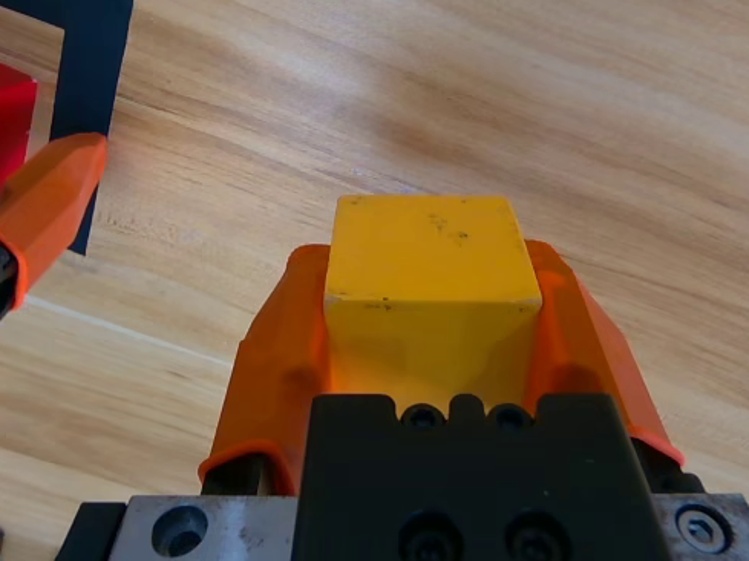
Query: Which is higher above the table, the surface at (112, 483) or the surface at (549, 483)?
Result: The surface at (549, 483)
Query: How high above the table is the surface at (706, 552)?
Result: 14.8 centimetres
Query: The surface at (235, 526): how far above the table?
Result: 14.8 centimetres
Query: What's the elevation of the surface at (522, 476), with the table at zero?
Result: 14.7 centimetres
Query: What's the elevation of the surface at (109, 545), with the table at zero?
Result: 15.0 centimetres
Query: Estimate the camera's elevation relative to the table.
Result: 20.0 centimetres
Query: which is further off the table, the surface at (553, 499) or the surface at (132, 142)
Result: The surface at (553, 499)
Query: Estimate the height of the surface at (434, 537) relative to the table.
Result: 15.3 centimetres
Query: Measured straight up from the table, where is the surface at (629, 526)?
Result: 15.3 centimetres
